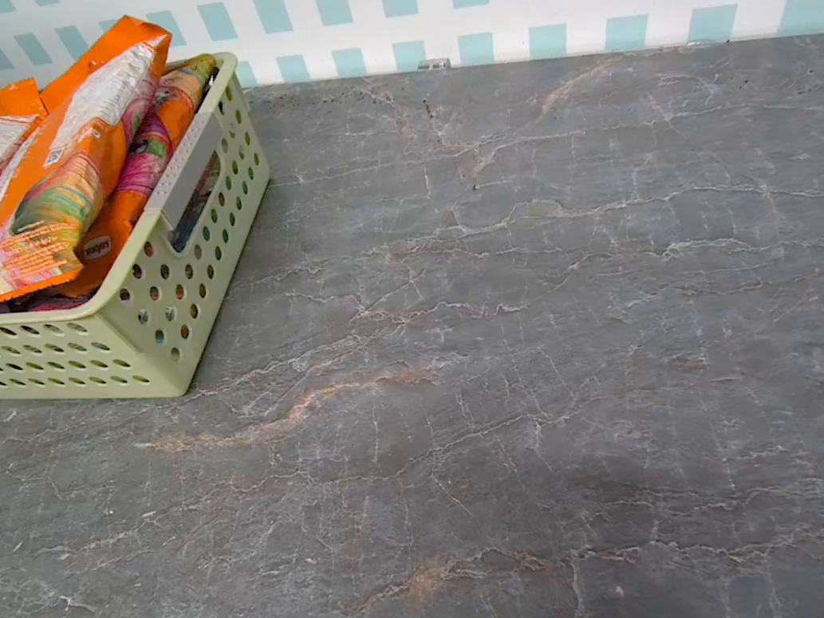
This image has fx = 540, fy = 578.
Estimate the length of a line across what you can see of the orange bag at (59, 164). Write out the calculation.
Real size ~ 17.7 cm
Edge pixels: (3, 300), (120, 19)
Apparent size = sqrt((120 - 3)**2 + (300 - 19)**2) = 304 px
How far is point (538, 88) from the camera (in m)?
0.401
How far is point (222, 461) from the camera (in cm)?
29.1
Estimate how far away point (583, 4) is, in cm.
42.5
